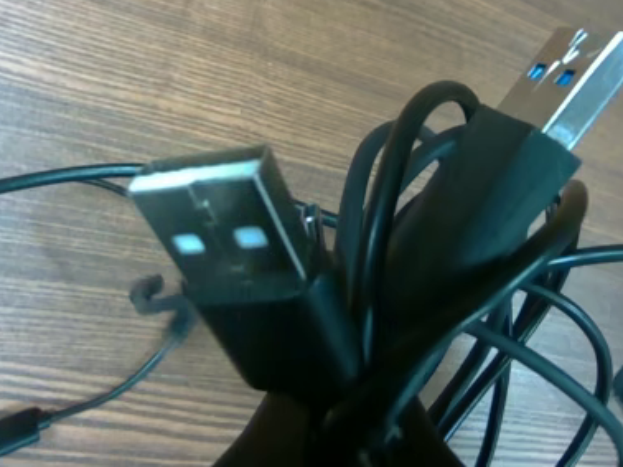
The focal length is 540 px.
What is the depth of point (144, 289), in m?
0.255
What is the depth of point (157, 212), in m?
0.065
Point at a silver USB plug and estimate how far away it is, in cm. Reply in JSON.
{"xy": [211, 197], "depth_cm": 6.4}
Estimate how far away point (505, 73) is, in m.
0.363
